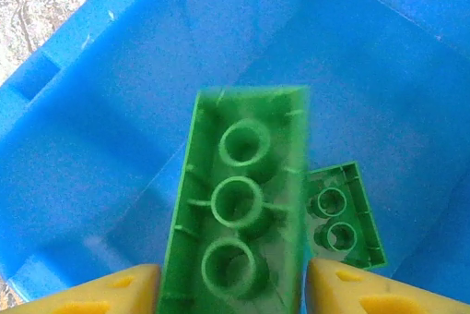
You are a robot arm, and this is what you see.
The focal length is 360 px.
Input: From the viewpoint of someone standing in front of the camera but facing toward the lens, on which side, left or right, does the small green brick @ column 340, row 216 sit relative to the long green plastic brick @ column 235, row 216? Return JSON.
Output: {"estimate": "left"}
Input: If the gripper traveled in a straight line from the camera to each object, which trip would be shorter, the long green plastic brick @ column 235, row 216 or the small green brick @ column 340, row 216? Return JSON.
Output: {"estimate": "the long green plastic brick"}
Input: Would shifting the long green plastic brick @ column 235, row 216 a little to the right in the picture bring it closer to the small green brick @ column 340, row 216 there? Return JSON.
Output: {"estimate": "yes"}
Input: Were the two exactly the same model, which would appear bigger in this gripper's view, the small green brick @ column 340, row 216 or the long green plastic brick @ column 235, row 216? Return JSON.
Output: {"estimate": "the long green plastic brick"}
